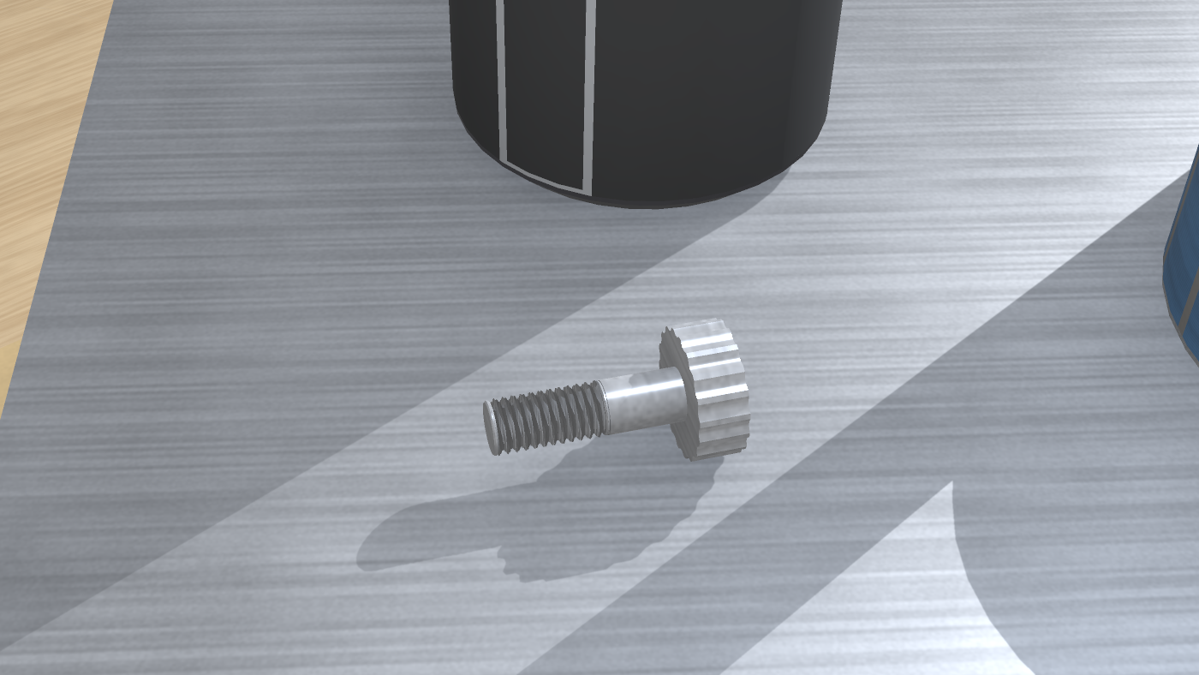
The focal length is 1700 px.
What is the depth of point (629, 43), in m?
0.26
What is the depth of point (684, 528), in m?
0.23
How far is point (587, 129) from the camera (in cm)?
26.8
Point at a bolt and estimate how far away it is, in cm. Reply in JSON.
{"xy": [665, 396], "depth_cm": 23.4}
